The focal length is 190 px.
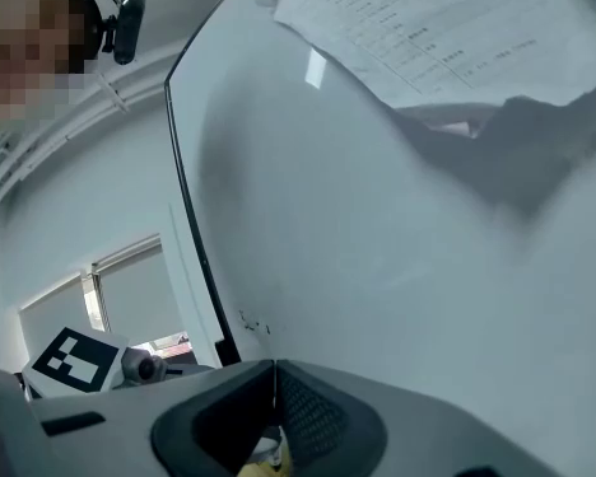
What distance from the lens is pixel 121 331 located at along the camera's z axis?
0.915 metres

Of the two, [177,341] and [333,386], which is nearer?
[333,386]

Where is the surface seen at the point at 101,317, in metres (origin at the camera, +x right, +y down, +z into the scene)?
(-1.440, 0.530, 0.906)

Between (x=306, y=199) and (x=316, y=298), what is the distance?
0.082 meters

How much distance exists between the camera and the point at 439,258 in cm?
10.7

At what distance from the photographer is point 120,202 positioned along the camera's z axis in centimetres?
102.1

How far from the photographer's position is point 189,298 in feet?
3.005

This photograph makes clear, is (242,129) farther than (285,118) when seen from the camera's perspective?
Yes

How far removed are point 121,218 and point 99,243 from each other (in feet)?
0.823

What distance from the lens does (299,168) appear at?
16.0cm

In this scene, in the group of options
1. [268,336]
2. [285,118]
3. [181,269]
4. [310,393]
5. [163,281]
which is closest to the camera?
[310,393]

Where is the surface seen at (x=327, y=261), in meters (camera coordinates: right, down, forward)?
(0.023, 0.017, 0.149)

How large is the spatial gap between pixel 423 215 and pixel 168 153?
1539 millimetres

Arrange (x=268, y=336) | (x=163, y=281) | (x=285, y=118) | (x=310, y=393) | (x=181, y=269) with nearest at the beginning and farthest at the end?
(x=310, y=393) < (x=285, y=118) < (x=268, y=336) < (x=181, y=269) < (x=163, y=281)

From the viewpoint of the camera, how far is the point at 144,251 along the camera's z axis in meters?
1.082

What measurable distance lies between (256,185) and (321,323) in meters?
0.144

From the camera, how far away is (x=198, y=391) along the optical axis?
1.95 inches

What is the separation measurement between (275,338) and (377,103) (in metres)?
0.224

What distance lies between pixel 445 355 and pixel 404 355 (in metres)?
0.028

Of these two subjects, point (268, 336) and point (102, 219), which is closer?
point (268, 336)

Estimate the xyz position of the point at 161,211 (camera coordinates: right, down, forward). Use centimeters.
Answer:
(-84.7, -19.5, 103.9)

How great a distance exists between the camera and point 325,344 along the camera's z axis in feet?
0.496

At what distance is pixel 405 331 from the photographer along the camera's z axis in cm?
11.6
